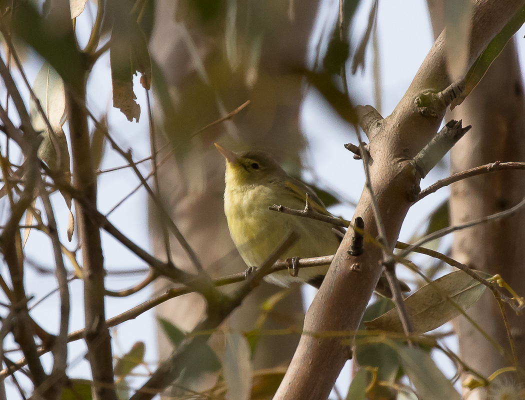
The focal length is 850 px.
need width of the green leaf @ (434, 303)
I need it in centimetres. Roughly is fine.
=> 2 cm, roughly.
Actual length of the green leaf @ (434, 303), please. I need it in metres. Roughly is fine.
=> Probably 0.06 m.
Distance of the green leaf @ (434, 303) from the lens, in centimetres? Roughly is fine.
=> Close to 36 cm.
